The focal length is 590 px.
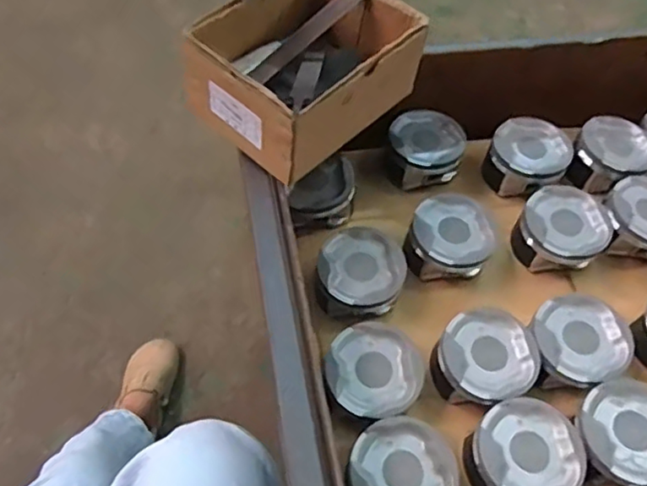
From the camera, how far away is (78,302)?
1.134 metres

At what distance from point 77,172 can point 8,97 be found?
0.691 feet

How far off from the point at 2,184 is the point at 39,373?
393 millimetres

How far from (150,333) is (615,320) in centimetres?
84.9

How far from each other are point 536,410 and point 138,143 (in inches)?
40.89

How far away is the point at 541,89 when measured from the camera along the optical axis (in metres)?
0.763

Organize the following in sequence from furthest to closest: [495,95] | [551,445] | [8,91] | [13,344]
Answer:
[8,91], [13,344], [495,95], [551,445]

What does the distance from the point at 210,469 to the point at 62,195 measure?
856 mm

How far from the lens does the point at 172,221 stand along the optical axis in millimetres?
1236

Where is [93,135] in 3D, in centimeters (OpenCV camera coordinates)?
(-50.7, -23.6, 128.0)

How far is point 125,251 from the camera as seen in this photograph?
1192 mm

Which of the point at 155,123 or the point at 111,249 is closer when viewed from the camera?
the point at 111,249

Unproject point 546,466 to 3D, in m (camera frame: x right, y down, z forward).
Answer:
(0.196, 0.196, 0.534)

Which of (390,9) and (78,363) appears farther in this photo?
(78,363)

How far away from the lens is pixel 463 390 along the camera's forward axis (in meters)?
0.564

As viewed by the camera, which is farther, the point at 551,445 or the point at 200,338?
the point at 200,338

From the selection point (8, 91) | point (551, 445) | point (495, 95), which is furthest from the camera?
point (8, 91)

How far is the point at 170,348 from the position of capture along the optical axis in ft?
3.613

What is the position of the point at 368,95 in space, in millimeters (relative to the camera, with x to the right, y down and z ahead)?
(41, -136, 551)

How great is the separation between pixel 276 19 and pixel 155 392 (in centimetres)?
69.6

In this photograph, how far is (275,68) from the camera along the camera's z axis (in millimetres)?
581

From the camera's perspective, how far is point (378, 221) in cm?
72.8

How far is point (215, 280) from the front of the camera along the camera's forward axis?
120.6 centimetres
